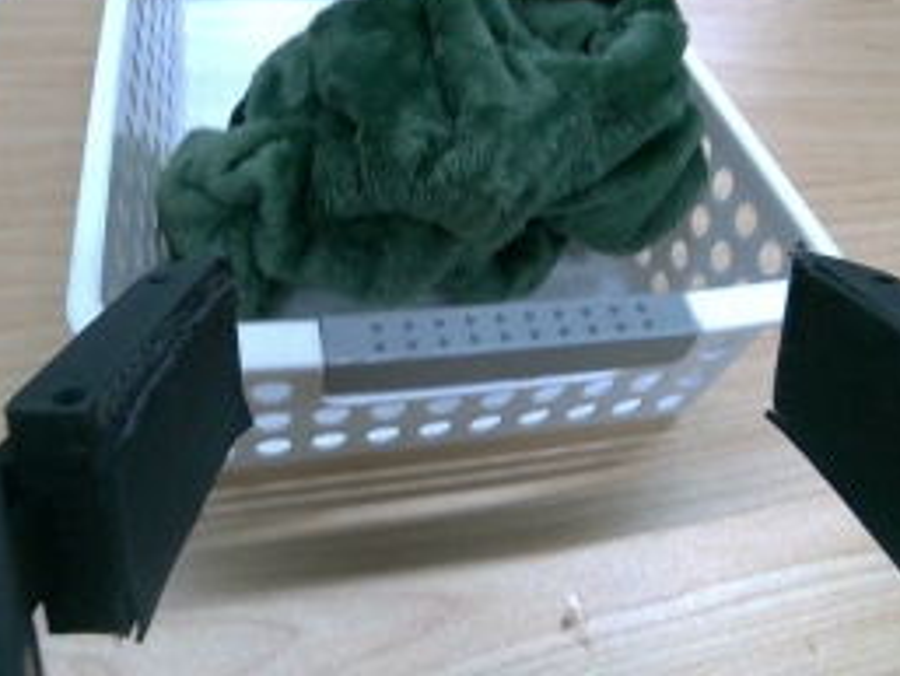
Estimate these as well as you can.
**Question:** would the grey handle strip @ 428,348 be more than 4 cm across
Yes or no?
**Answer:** No.

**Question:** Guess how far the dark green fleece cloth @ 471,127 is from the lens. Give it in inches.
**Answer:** 6.9 in.

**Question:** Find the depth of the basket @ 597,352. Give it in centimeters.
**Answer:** 16.2 cm.

